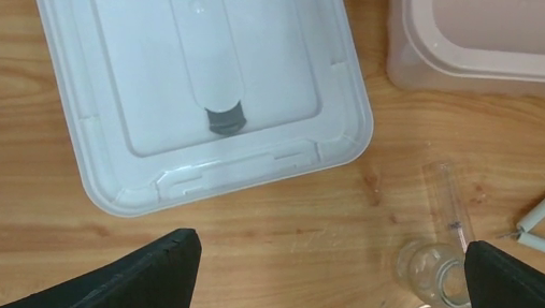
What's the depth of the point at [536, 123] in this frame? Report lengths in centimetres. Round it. Roughly 37 centimetres from the viewpoint.
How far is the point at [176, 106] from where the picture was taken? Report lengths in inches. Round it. It's about 15 inches away.
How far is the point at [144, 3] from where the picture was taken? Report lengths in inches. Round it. Roughly 15 inches from the viewpoint.
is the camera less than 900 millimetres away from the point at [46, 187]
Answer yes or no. Yes.
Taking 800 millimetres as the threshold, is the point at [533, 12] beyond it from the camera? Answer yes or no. No.
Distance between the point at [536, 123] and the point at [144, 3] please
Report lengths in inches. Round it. Estimated: 13 inches.
